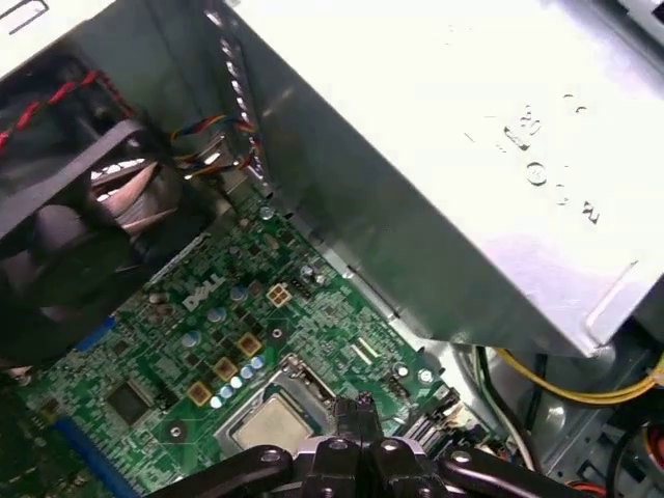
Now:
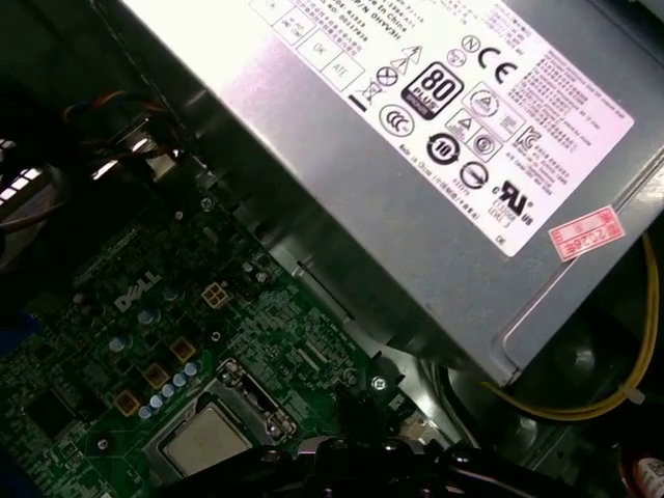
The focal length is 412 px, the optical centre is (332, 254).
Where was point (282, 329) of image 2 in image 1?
[337, 326]
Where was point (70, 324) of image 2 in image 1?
[143, 322]
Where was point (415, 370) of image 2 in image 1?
[455, 363]
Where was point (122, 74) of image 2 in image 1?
[219, 99]
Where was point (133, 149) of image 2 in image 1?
[209, 163]
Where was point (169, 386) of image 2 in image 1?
[237, 378]
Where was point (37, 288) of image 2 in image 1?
[134, 288]
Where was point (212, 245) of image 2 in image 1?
[271, 250]
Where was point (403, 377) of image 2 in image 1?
[444, 369]
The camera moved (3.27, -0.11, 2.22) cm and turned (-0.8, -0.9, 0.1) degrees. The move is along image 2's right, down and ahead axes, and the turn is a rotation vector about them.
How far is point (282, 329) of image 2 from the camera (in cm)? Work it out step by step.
In image 1: (337, 326)
Lens distortion: small
Without the rotation = (337, 326) rotated by (0.8, 0.9, -0.1) degrees = (344, 320)
Shift in x = 344 - 282 = 62 px
Pixels from centre = 344 - 332 = 12 px
Depth = (focal length × move right - pixels from centre × move ahead) / shift = (412 × 3.27 - 12 × 2.22) / 62 = (1347.24 - 26.64) / 62 = 1320.6 / 62 = 21.3 cm
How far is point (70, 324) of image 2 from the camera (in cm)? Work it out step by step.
In image 1: (143, 322)
Lens distortion: small
Without the rotation = (143, 322) rotated by (0.8, 0.9, -0.1) degrees = (151, 316)
Shift in x = 151 - 70 = 81 px
Pixels from centre = 151 - 332 = -181 px
Depth = (focal length × move right - pixels from centre × move ahead) / shift = (412 × 3.27 - (-181) × 2.22) / 81 = (1347.24 - (-401.82)) / 81 = 1749.06 / 81 = 21.6 cm
